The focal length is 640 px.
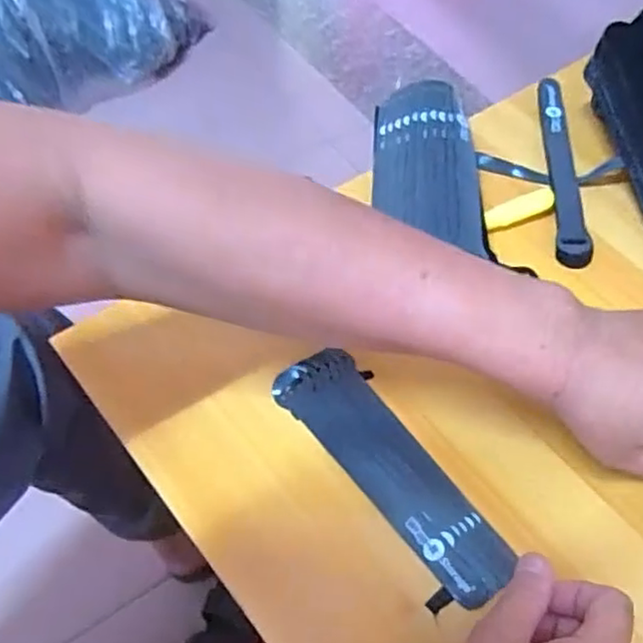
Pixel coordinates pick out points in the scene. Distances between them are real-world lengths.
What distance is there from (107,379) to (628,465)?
34.5 cm

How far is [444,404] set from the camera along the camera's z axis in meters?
0.429

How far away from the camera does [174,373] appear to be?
0.464 meters

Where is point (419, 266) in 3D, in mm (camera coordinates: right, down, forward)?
(48, -23, 311)

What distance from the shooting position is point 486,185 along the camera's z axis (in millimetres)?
552

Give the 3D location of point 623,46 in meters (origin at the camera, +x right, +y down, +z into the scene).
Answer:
(0.244, -0.213, 0.529)

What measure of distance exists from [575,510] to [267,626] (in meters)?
0.202

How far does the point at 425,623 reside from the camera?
0.338 m

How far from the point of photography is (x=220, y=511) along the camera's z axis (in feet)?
1.318

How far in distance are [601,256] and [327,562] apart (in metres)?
0.321

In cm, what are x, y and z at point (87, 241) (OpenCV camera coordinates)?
(-9.4, -2.8, 31.0)

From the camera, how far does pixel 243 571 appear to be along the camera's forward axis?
1.246 feet

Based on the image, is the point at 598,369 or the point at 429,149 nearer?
the point at 598,369

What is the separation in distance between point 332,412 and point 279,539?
0.092 metres

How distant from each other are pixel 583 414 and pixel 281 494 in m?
0.195

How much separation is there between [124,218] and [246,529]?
0.634 ft

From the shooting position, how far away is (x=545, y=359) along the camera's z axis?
0.305 m

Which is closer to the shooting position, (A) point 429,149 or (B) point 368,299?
(B) point 368,299

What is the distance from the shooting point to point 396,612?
1.142ft

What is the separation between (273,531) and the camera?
39.0cm
